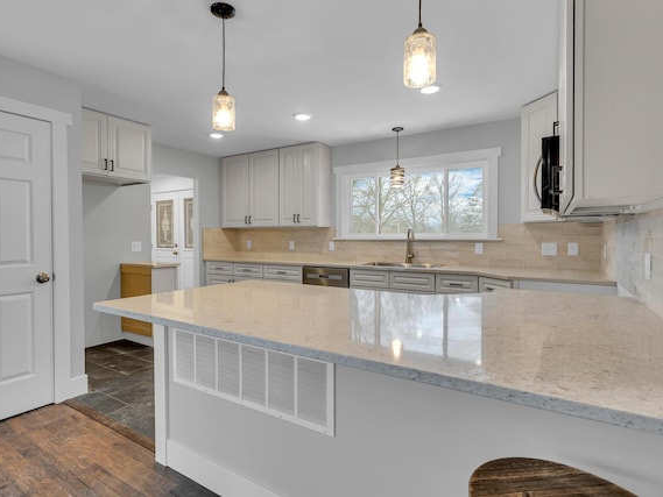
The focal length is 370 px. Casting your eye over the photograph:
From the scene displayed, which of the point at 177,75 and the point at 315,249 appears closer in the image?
the point at 177,75

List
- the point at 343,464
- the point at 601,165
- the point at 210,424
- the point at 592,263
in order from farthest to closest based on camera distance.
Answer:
the point at 592,263 > the point at 210,424 > the point at 343,464 > the point at 601,165

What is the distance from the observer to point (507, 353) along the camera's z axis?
0.91 m

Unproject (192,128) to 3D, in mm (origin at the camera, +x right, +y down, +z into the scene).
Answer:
(-1473, -1272, 3877)

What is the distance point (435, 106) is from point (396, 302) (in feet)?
7.77

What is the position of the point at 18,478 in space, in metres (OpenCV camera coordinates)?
(-1.57, 1.16, 1.80)

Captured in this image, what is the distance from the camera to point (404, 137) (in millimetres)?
4234

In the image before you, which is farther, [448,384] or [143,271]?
[143,271]

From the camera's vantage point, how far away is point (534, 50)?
232cm

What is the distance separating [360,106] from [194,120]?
1647mm

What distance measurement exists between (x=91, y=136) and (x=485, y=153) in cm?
371

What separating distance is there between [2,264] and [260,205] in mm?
2911

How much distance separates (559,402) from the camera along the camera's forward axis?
67 cm

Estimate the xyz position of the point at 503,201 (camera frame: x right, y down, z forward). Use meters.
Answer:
(1.72, -0.47, 3.77)

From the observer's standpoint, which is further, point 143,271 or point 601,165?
point 143,271

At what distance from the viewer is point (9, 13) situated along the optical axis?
73.0 inches

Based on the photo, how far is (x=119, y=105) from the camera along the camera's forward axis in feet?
10.3

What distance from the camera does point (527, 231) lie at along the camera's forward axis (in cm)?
366

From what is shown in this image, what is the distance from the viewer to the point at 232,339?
105 cm

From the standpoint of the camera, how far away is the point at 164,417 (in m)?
1.85

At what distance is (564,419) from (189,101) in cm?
326

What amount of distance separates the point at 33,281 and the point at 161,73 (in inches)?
66.5

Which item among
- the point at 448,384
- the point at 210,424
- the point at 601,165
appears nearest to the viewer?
the point at 448,384
